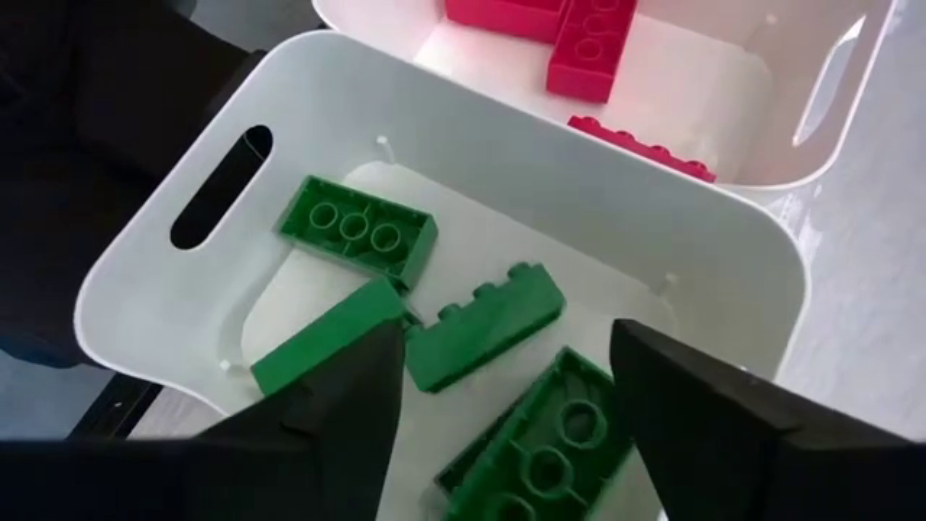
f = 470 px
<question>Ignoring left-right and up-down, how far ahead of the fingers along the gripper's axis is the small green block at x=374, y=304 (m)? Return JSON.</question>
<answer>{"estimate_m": 0.076}</answer>
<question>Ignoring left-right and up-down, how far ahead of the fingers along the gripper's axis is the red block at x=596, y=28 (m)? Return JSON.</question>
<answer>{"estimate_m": 0.162}</answer>
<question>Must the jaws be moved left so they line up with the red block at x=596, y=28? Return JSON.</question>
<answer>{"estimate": false}</answer>
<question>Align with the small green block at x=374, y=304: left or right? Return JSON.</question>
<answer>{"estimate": "left"}</answer>
